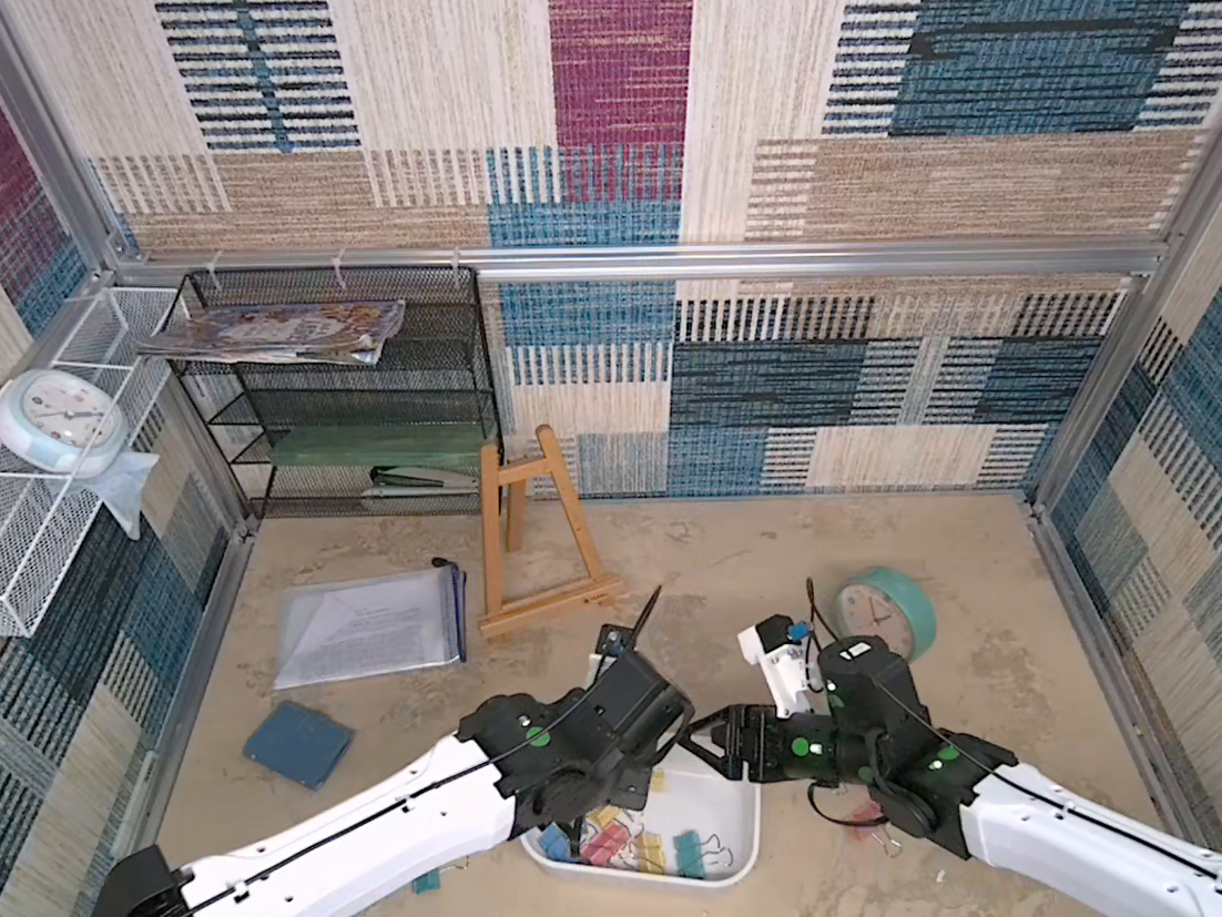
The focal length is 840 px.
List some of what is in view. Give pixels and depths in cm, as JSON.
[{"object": "clear zip document pouch", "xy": [334, 632], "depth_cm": 108.1}, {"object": "wooden mini easel", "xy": [540, 558], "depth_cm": 116.9}, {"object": "blue folded cloth", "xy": [294, 735], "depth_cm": 97.8}, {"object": "black stapler on shelf", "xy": [385, 474], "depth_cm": 112.1}]
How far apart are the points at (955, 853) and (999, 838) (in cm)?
4.5
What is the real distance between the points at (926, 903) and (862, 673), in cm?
37.3
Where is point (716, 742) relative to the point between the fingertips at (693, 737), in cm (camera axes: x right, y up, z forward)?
2.5, -0.7, 1.6
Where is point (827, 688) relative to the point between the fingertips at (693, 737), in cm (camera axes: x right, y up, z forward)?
9.1, 6.7, -14.8
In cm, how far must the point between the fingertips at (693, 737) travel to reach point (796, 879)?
21.0
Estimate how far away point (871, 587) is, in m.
0.981
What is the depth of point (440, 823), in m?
0.487
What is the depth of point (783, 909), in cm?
86.5
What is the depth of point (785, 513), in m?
1.222
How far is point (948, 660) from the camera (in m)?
1.042
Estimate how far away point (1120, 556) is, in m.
1.096
